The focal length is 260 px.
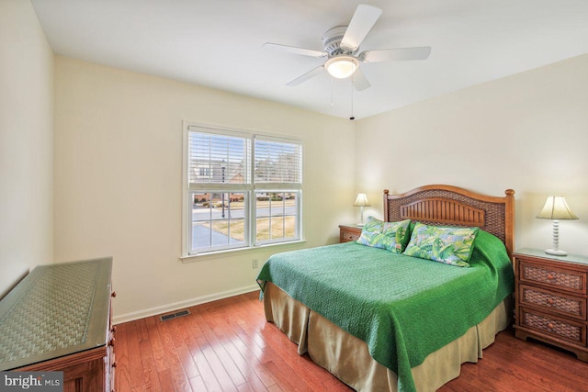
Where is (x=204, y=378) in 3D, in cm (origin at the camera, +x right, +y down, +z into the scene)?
(-67, 136, 194)

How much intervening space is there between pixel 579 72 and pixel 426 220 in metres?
2.01

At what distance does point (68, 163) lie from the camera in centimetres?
246

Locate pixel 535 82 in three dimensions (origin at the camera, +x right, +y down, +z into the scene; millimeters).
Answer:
(2458, -1161, 2664)

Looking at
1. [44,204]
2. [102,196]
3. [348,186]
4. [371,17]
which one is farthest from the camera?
[348,186]

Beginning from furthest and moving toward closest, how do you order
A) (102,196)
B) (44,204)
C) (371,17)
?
(102,196)
(44,204)
(371,17)

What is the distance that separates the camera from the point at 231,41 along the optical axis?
2178 mm

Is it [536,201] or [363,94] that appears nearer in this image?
[536,201]

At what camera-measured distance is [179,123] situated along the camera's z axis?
9.88 feet

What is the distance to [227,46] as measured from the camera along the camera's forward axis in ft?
7.38

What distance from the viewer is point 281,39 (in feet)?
7.08

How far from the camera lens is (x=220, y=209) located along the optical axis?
3.36 meters

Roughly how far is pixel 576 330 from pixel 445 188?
67.6 inches

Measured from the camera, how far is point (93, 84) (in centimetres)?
256

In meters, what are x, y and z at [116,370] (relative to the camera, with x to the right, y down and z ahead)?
(-1.38, 1.35, 2.03)

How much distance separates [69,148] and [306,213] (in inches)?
114

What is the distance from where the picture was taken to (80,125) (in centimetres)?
251

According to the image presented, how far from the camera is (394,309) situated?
160cm

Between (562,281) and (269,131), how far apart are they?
11.2ft

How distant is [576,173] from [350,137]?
9.29 feet

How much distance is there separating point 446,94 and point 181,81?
3.25 m

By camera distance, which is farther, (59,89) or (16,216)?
(59,89)

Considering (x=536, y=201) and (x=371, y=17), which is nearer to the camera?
(x=371, y=17)
